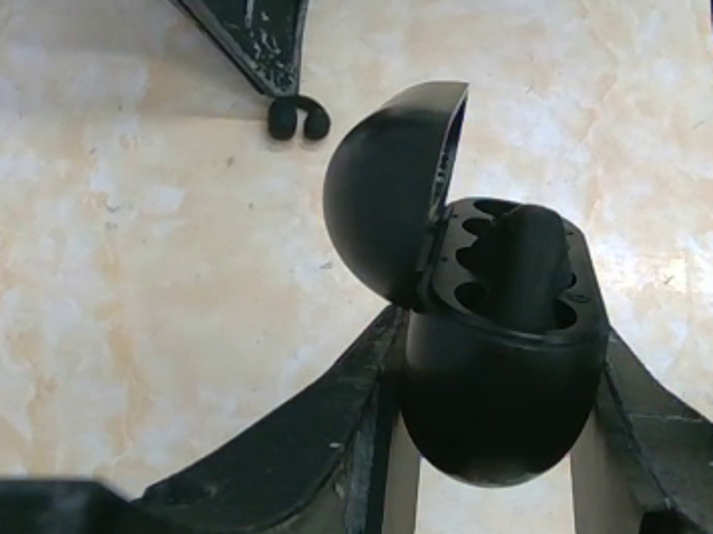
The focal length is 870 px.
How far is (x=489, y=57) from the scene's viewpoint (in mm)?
398

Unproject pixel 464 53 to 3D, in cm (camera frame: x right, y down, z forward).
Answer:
(5.1, -10.0, 39.8)

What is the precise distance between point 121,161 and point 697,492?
335mm

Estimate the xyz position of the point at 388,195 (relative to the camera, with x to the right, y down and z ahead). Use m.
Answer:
(0.005, -0.010, 0.116)

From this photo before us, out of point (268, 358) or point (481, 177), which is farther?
point (481, 177)

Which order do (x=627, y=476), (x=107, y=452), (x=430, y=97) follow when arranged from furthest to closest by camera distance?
(x=107, y=452) → (x=430, y=97) → (x=627, y=476)

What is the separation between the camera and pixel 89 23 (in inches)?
15.68

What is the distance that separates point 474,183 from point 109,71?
165 millimetres

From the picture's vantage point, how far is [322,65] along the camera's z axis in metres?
0.394

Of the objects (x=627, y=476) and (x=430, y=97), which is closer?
(x=627, y=476)

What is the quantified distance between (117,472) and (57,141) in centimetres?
13.9

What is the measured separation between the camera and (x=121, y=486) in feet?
1.096

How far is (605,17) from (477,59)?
0.231 ft

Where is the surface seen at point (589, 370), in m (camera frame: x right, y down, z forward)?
(0.028, 0.012, 0.102)

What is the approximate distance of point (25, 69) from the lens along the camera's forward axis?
15.35 inches

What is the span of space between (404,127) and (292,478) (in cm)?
5.9

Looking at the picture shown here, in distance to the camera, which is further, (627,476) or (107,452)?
(107,452)

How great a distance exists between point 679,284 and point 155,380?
0.218 meters

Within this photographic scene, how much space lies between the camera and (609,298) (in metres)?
0.359

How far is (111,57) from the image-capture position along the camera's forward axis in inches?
15.46

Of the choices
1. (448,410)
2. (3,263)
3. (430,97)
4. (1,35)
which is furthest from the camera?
(1,35)

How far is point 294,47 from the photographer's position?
364 mm

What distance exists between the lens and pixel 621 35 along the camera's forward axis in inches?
15.88
